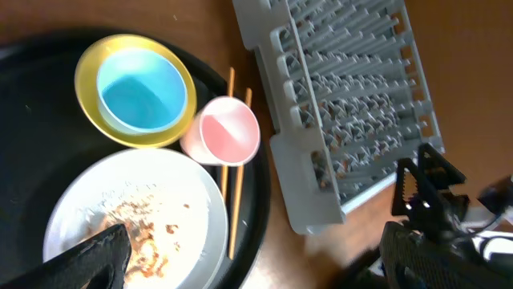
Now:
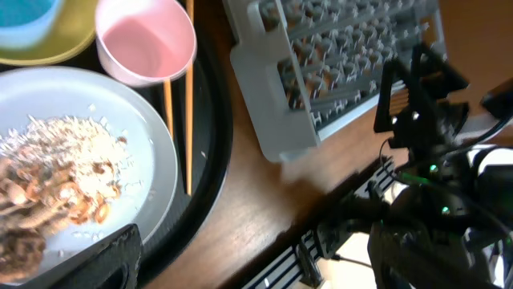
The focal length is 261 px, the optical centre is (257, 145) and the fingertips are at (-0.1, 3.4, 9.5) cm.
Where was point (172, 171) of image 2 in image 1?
[221, 236]
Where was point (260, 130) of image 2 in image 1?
[290, 204]
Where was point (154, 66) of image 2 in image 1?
[226, 153]
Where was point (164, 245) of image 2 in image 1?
out of view
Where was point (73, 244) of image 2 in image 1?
out of view
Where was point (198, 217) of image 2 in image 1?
[235, 282]
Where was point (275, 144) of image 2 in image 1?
[303, 217]
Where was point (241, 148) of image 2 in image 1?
[273, 220]
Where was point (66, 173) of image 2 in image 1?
[147, 232]
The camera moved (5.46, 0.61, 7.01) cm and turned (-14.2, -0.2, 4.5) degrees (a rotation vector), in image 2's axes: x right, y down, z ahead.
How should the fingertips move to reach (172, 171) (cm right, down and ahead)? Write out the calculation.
In image 1: (221, 236)
Lens distortion: small
Without the rotation = (221, 236) rotated by (14.2, 0.2, -4.5) degrees = (228, 170)
Shift in x = 228 - 172 = 56 px
Pixels from centre = 228 - 257 = -29 px
Depth = (focal length * move right - pixels from centre * move ahead) / shift = (261 * 5.46 - (-29) * 7.01) / 56 = (1425.06 - (-203.29)) / 56 = 1628.35 / 56 = 29.1 cm
Right of the camera = (x - centre x) * depth / focal length = (172 - 257) * 29.1 / 261 = -9.5 cm
Down from the camera = (y - centre y) * depth / focal length = (171 - 145) * 29.1 / 261 = 2.9 cm
Offset = (right, down, depth) - fingertips = (-9.5, 2.9, 29.1) - (-0.1, 3.4, 9.5) = (-9.4, -0.5, 19.6) cm
If I closed now, would that point be between the fingertips? no
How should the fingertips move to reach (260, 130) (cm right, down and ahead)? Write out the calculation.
In image 1: (290, 204)
Lens distortion: small
Without the rotation = (290, 204) rotated by (14.2, 0.2, -4.5) degrees = (292, 136)
Shift in x = 292 - 260 = 32 px
Pixels from centre = 292 - 257 = 35 px
Depth = (focal length * move right - pixels from centre * move ahead) / shift = (261 * 5.46 - 35 * 7.01) / 32 = (1425.06 - 245.35) / 32 = 1179.71 / 32 = 36.9 cm
Right of the camera = (x - centre x) * depth / focal length = (260 - 257) * 36.9 / 261 = 0.4 cm
Down from the camera = (y - centre y) * depth / focal length = (130 - 145) * 36.9 / 261 = -2.1 cm
Offset = (right, down, depth) - fingertips = (0.4, -2.1, 36.9) - (-0.1, 3.4, 9.5) = (0.5, -5.5, 27.4) cm
If I closed now, would that point be between the fingertips? no
